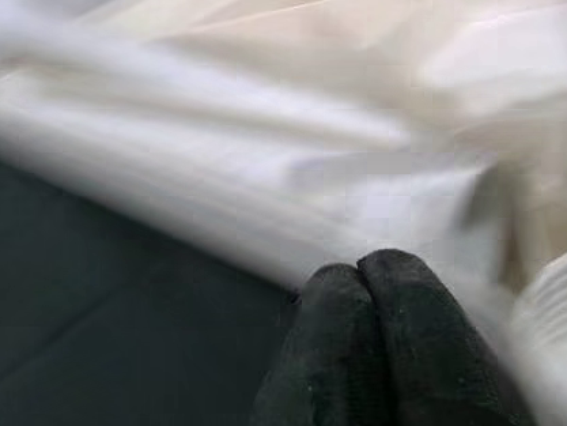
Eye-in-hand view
In the comparison between the spot at pixel (83,399) and the spot at pixel (320,309), the closer to the camera is the spot at pixel (320,309).
Along the camera's viewing axis, the spot at pixel (44,423) is 8.4 inches out.
Comparing the spot at pixel (135,339) and the spot at pixel (403,358), the more distant object is the spot at pixel (135,339).
